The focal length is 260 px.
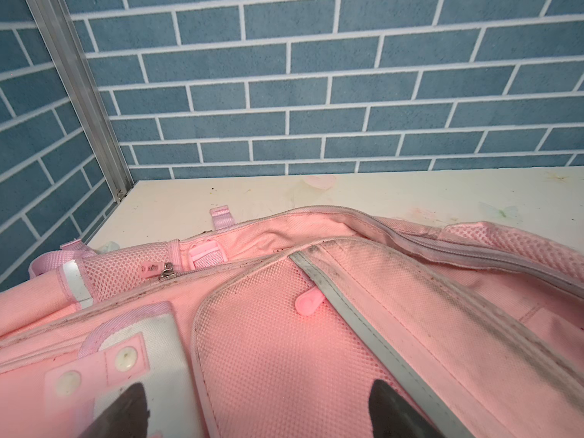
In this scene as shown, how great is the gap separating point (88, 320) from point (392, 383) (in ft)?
0.677

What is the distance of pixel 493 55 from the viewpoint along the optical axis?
0.417 meters

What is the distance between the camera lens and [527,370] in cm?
14.4

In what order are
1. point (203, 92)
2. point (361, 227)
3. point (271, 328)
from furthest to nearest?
point (203, 92) → point (361, 227) → point (271, 328)

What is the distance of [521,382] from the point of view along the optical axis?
0.462ft

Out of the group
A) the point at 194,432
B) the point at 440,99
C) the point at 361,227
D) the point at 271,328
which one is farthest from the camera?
the point at 440,99

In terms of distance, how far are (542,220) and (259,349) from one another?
386 mm

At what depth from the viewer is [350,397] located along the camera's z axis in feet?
0.428

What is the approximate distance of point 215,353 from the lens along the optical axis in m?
0.150

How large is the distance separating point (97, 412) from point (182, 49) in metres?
0.422

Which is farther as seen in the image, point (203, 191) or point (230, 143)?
point (230, 143)

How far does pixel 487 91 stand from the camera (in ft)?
1.451

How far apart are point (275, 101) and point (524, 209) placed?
1.196 ft

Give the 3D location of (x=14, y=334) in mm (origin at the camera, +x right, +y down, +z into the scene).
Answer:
(-212, 81, 161)

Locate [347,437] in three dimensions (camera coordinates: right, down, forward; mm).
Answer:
(25, 94, 116)

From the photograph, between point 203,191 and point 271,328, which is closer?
point 271,328

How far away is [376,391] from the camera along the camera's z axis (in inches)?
3.41

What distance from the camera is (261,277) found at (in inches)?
7.74

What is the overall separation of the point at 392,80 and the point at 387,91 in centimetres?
1.3

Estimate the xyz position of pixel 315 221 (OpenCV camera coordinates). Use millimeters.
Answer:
(20, 4, 255)

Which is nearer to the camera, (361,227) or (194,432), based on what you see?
(194,432)

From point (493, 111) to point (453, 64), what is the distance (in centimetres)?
10.2

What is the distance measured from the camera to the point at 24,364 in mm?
139
